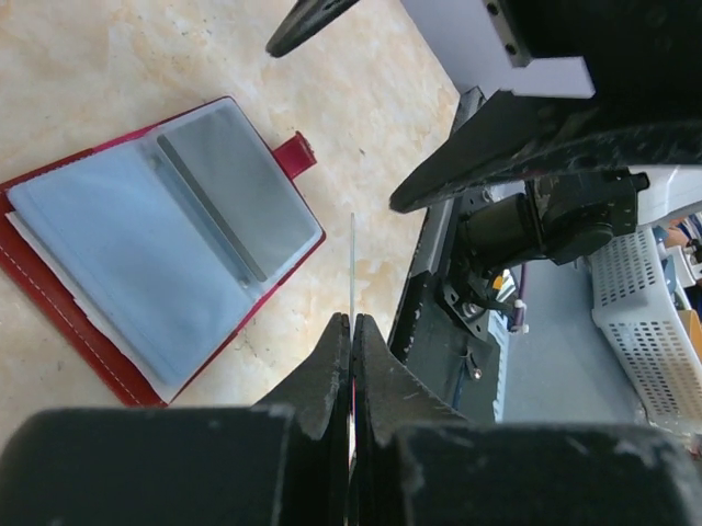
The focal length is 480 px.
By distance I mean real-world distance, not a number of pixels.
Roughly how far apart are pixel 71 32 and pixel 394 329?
0.831 ft

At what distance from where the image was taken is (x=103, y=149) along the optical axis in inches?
8.11

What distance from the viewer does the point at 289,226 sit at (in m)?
0.266

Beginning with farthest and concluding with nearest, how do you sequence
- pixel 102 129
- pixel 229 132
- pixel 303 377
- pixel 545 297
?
pixel 545 297
pixel 229 132
pixel 102 129
pixel 303 377

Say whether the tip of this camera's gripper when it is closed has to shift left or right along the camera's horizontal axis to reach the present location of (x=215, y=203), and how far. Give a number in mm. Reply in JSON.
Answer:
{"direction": "left", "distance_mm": 67}

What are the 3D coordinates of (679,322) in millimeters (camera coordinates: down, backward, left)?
(80, -628, -441)

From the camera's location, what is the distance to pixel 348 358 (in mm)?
104

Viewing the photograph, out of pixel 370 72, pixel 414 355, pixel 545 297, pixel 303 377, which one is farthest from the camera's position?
pixel 545 297

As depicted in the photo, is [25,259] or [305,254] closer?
[25,259]

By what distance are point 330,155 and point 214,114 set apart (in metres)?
0.110

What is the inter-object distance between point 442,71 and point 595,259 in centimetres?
41.7

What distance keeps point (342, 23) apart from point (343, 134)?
0.131 metres

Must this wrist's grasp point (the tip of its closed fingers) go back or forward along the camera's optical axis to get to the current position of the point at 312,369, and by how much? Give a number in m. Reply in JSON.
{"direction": "back", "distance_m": 0.052}

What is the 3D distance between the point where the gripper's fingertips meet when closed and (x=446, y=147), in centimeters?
10.9

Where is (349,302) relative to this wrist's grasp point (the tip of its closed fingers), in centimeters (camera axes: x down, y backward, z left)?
(0.6, -15.6, 0.1)

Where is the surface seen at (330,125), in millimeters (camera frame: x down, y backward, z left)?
(-104, -357, 15)

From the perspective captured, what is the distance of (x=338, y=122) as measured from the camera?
14.39 inches

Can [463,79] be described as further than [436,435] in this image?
Yes

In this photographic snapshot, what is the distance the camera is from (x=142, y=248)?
0.199 m

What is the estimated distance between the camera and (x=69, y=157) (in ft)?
0.633

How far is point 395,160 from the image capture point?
41.8 cm

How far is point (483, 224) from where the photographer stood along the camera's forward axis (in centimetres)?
42.8

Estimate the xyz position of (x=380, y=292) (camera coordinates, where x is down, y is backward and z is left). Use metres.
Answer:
(0.020, -0.336, -0.021)

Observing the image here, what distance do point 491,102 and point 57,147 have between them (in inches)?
7.53

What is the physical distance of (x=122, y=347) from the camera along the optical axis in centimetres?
18.1

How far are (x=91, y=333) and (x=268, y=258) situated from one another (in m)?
0.093

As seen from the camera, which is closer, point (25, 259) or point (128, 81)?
point (25, 259)
